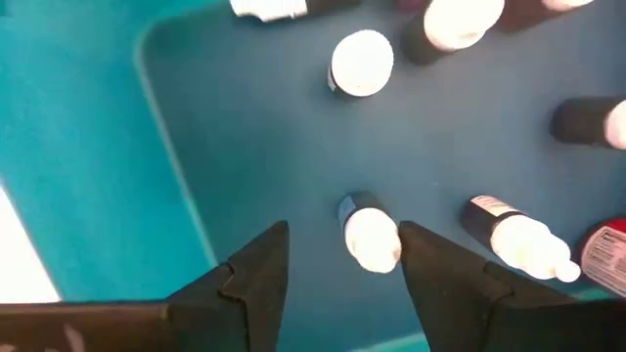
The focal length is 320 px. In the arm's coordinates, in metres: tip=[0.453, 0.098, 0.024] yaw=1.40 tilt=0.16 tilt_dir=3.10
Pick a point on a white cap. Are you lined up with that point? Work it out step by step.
White cap: at (362, 65)
Where the gripper would land: (344, 230)
Error right in the image: about 0.003 m
Error up in the image: about 0.053 m
Image right, in the arm's axes = (cos(yaw), sin(yaw)) = (cos(1.40), sin(1.40)) = (0.170, 0.985)
Image up, in the arm's axes = (-sin(yaw), cos(yaw)) = (-0.985, 0.170)
Move = error right * image right + error up * image up = 0.003 * (0.170, 0.985) + 0.053 * (-0.985, 0.170) = (-0.052, 0.012) m
Goal = tip + move = (0.453, 0.098) + (-0.052, 0.012) = (0.401, 0.110) m
Distance to move = sqrt((-0.052)^2 + 0.012^2) = 0.053 m
Lined up (within 0.02 m)? 0.053 >= 0.02, so no
